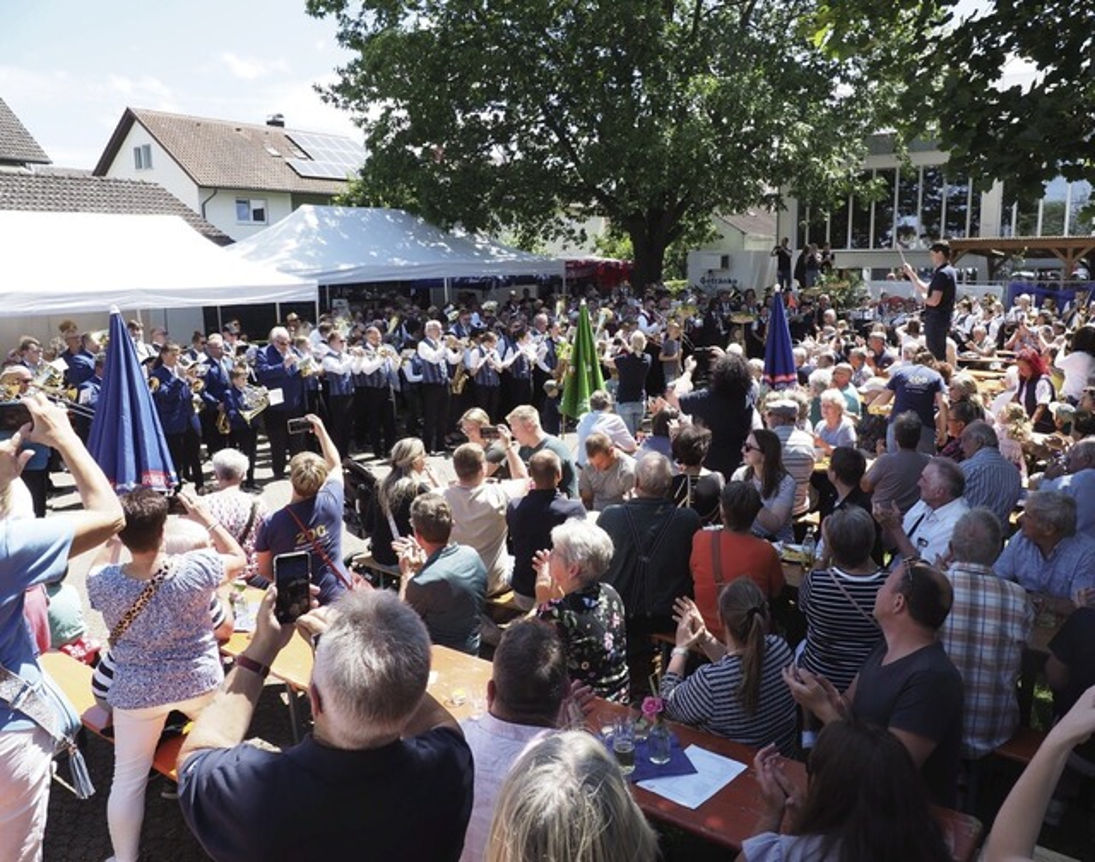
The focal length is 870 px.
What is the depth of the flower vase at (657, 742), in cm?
338.5
